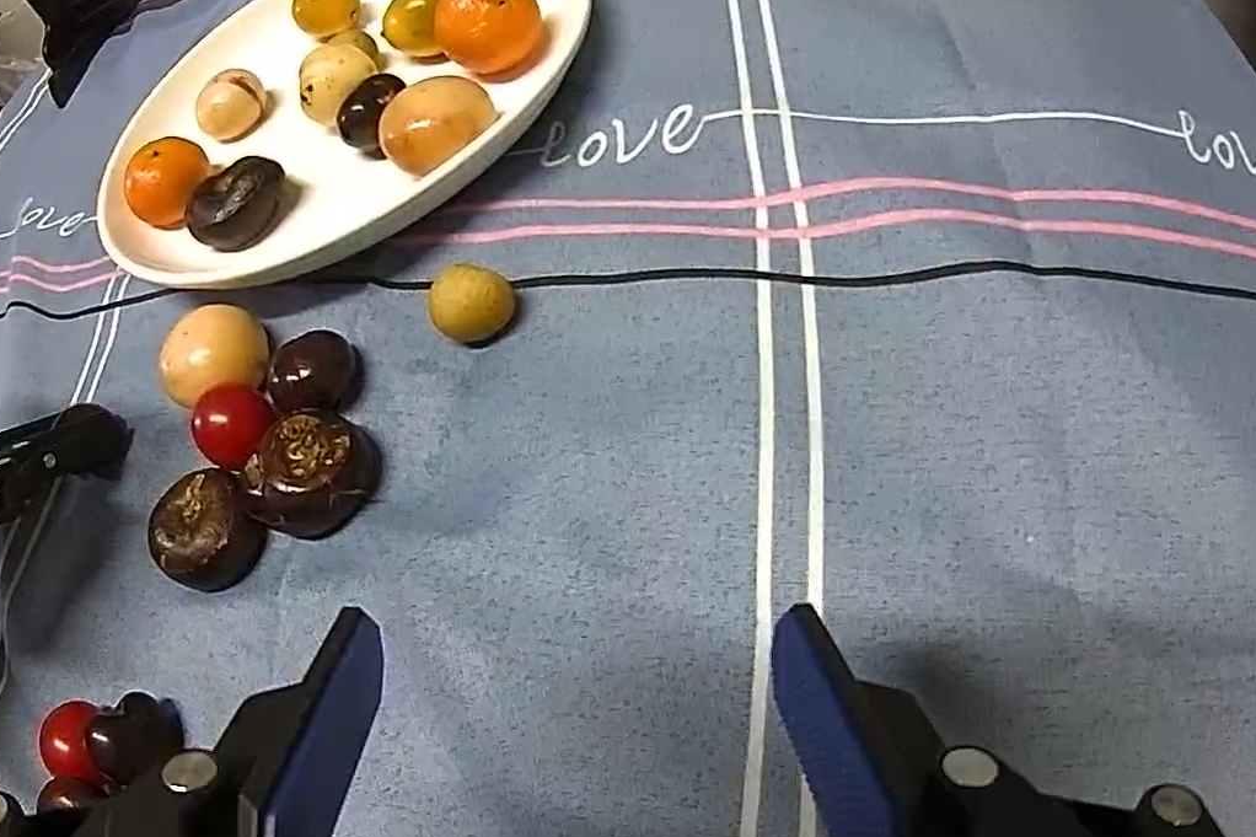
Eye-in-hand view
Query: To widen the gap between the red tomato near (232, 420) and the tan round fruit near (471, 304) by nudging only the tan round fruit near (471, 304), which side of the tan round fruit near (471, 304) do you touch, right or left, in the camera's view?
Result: left
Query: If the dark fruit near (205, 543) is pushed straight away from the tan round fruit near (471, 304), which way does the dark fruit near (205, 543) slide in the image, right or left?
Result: left
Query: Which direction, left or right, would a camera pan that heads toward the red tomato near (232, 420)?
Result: left
